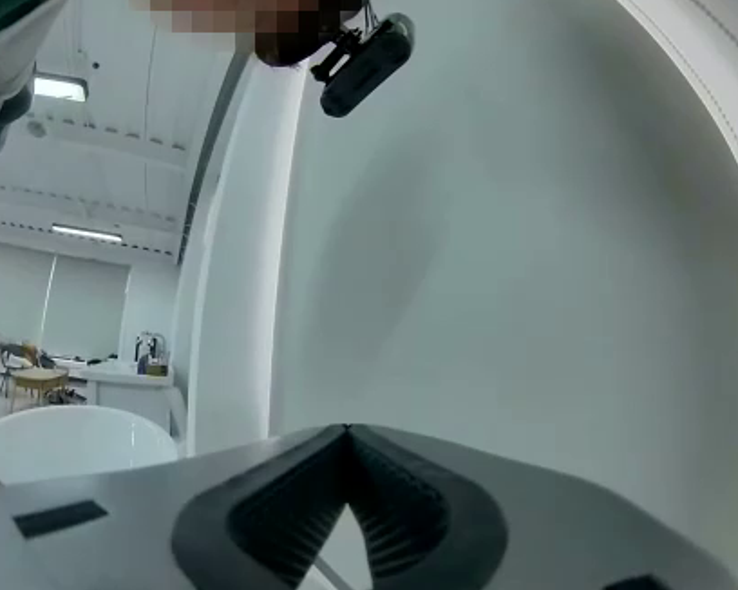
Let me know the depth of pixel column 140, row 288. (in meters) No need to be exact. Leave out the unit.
3.68

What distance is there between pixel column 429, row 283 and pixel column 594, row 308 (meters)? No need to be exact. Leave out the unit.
0.16

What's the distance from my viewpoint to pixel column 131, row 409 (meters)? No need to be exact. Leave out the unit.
1.02

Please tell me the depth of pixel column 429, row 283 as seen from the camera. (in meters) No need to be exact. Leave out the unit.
0.29

